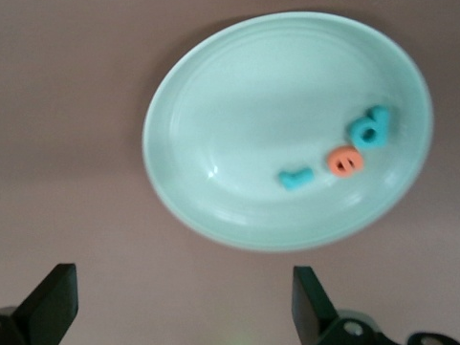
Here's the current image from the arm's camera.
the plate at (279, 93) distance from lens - 26.1 centimeters.
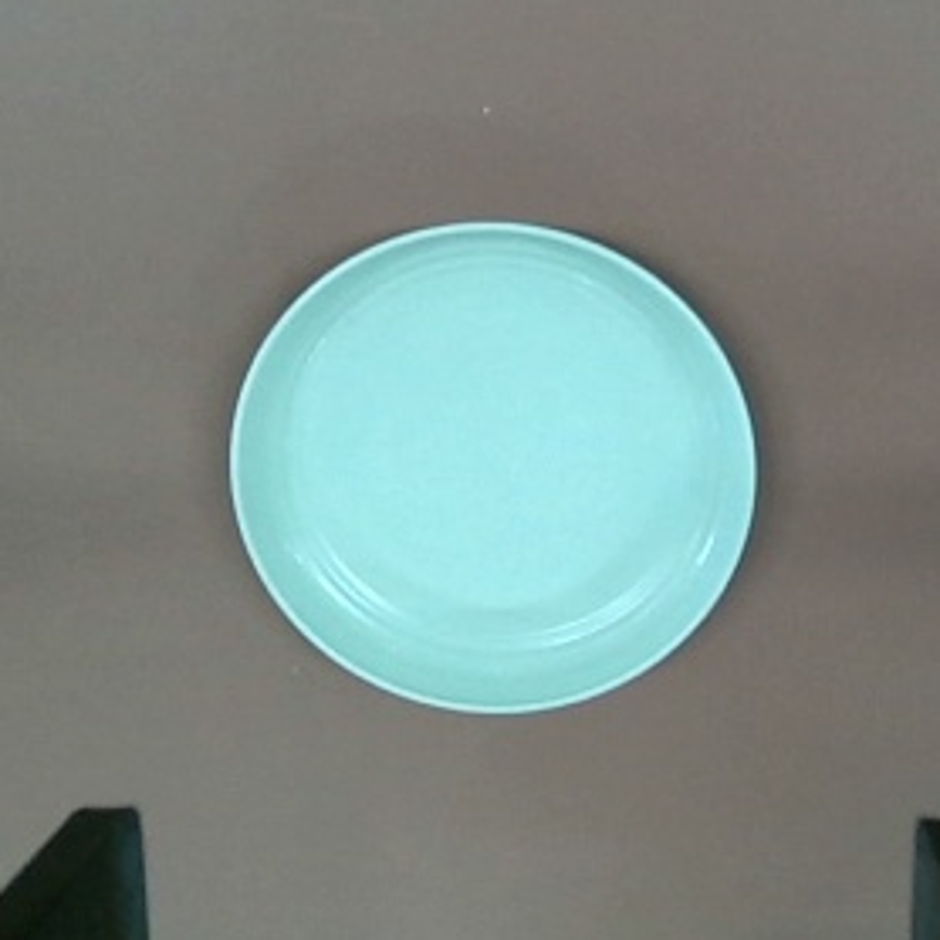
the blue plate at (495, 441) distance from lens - 51.2 centimeters.
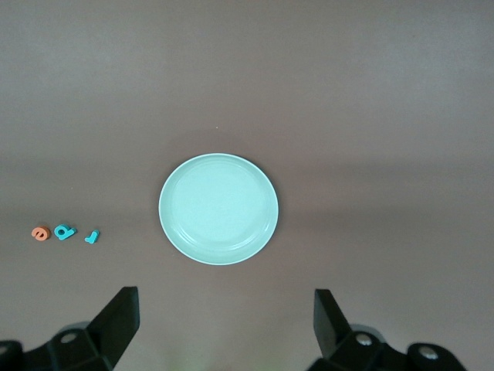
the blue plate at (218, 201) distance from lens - 51.3 centimeters.
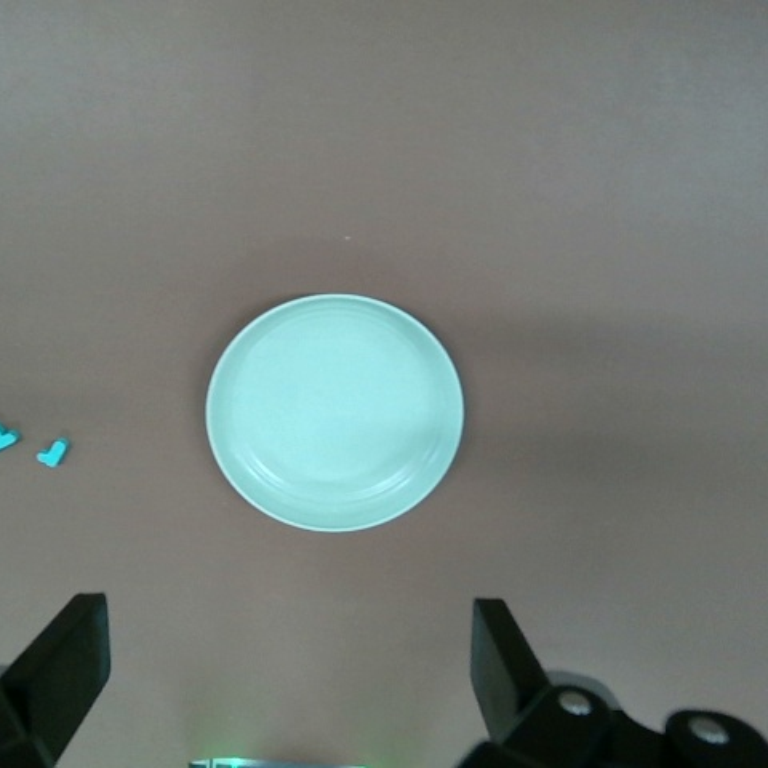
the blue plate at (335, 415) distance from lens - 50.1 centimeters.
